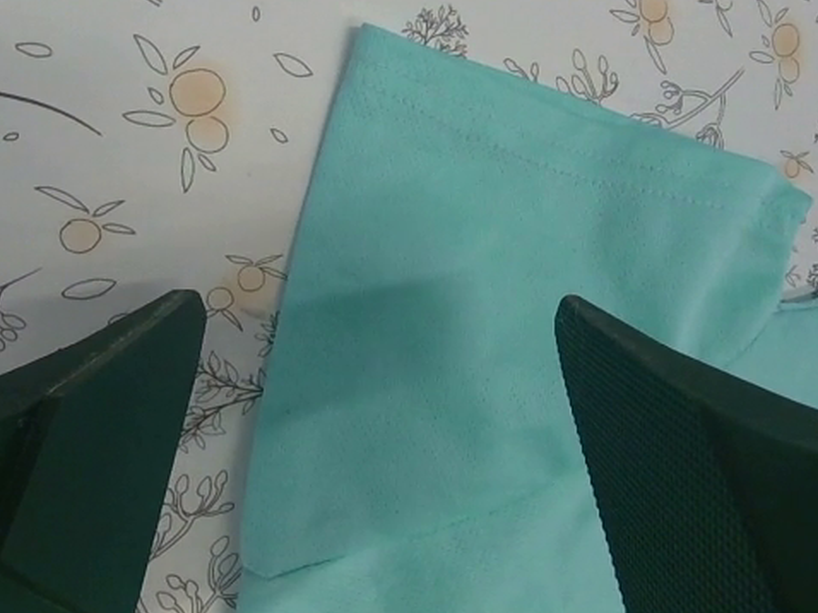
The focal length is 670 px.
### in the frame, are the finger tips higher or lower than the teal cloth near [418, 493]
higher

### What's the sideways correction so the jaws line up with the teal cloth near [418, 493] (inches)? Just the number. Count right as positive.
+0.5

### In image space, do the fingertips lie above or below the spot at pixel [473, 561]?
above

